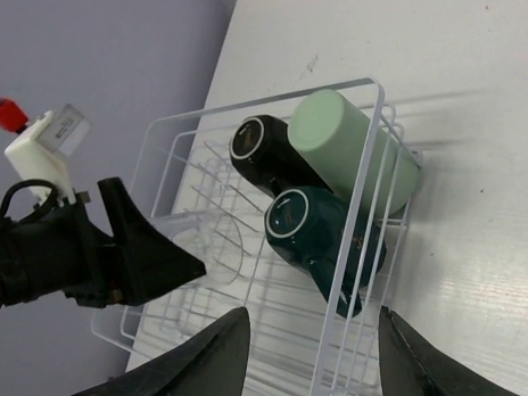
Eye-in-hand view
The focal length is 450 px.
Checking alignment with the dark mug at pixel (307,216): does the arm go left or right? Left, I think.
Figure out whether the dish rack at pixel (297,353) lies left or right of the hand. I'm going with left.
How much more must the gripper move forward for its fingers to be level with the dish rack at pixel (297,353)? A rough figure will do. Around 0.17 metres to go.
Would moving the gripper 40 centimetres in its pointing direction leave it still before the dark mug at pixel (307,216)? No.
